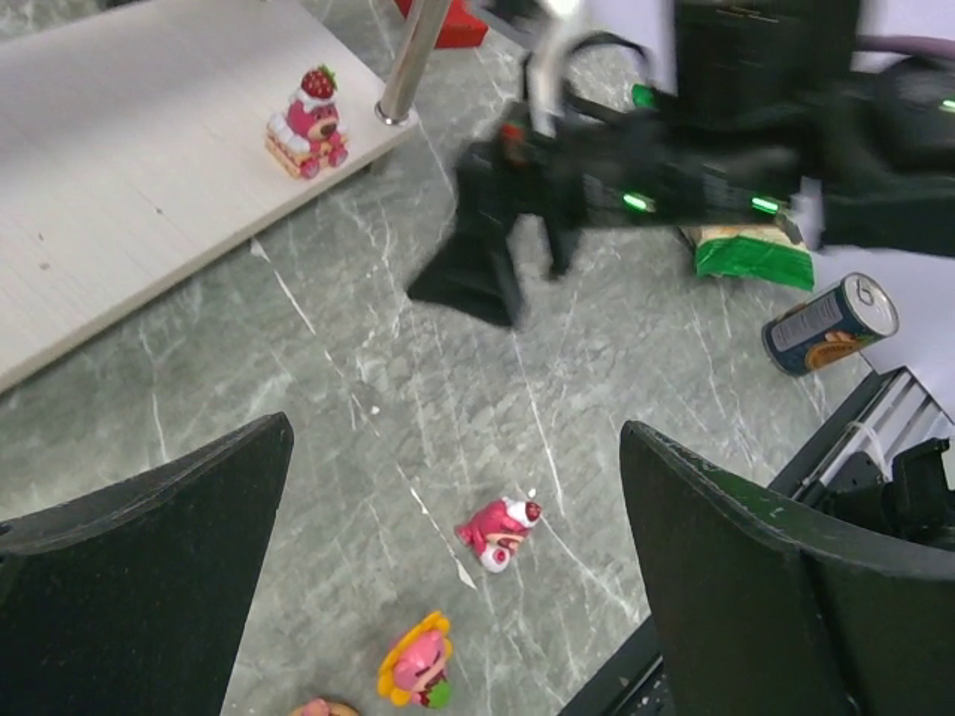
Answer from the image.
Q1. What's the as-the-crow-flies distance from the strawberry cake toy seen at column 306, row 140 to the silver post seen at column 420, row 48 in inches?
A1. approx. 4.4 in

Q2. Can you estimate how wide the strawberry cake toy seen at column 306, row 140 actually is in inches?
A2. approx. 2.0 in

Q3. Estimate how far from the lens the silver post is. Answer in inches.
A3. approx. 17.0 in

